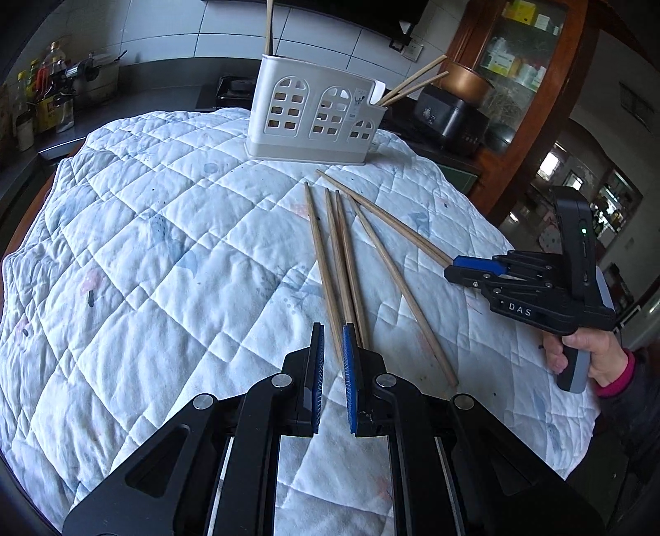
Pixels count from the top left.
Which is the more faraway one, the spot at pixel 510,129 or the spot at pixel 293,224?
It would be the spot at pixel 510,129.
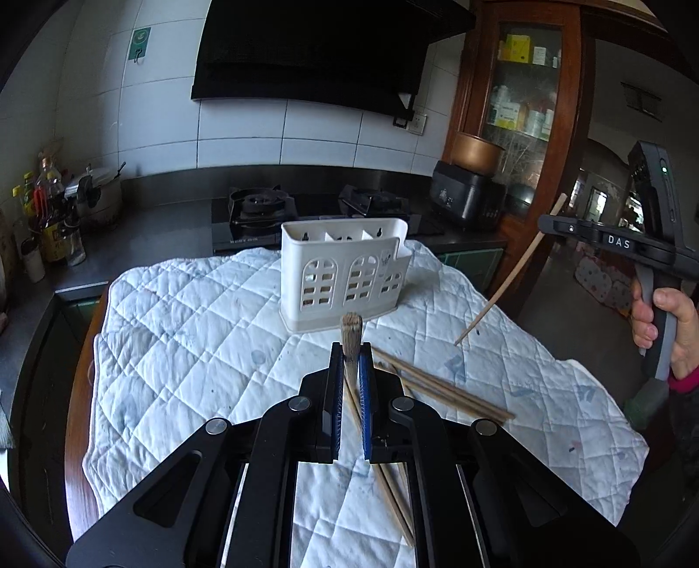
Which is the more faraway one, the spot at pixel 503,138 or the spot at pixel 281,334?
It would be the spot at pixel 503,138.
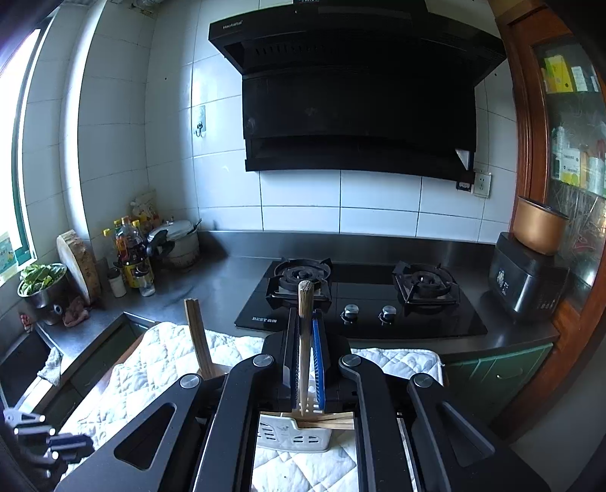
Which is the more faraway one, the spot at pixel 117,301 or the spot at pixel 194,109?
It would be the spot at pixel 194,109.
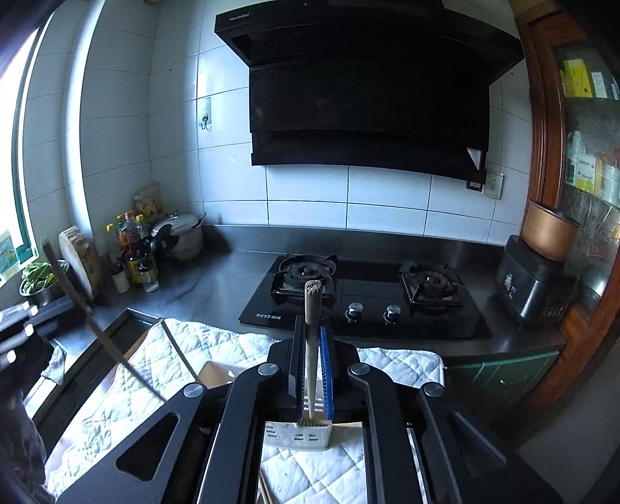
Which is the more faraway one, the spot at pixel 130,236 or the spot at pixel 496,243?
It would be the spot at pixel 496,243.
